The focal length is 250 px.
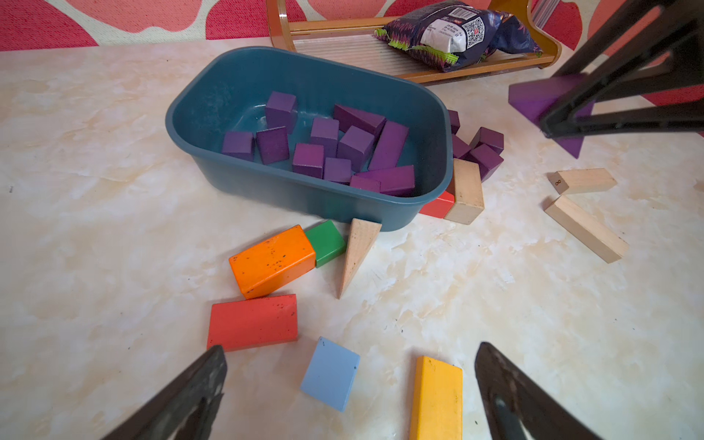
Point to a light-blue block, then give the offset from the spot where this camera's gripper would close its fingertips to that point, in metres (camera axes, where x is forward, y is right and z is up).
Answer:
(330, 373), offset (0.057, -0.011, -0.041)

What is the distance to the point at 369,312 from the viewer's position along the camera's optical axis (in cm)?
20.3

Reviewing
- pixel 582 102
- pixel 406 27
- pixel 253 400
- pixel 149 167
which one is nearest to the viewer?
pixel 582 102

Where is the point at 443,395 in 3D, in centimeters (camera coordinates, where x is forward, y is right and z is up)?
(16.6, 6.4, -11.4)

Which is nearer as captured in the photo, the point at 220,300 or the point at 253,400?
the point at 253,400

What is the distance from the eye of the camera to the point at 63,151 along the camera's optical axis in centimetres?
24.8

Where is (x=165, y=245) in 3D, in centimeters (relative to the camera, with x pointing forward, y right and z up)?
(21.1, -15.6, -2.5)

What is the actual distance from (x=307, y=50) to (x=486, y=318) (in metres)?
0.43

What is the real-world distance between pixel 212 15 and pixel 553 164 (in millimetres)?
560

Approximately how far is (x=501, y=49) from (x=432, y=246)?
354 millimetres

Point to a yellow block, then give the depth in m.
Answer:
(437,400), 0.164 m

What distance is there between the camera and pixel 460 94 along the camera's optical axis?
39.6cm

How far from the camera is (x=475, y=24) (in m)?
0.34

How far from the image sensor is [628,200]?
0.31 metres

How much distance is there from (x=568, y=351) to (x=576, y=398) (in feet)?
0.10

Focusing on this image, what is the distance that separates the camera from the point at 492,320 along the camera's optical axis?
0.695 ft

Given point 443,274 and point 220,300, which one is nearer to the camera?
point 220,300

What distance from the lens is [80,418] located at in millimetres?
150

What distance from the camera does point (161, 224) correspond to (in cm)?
22.1

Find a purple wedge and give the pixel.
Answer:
(533,101)
